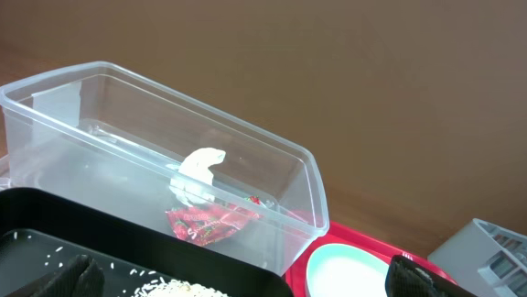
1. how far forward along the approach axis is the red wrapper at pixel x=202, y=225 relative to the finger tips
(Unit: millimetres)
around 153 mm
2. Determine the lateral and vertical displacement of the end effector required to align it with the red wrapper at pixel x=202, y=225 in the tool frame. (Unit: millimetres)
39 mm to the left; 99 mm down
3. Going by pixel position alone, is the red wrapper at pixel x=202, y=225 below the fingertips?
no
